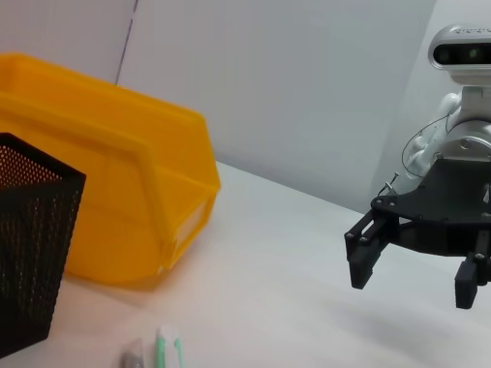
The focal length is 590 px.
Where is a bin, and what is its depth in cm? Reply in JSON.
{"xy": [107, 184], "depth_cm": 42.1}
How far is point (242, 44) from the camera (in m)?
0.845
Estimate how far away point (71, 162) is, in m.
0.422
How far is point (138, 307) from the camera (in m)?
0.433
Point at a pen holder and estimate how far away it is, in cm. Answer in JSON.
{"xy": [28, 253], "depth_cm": 32.7}
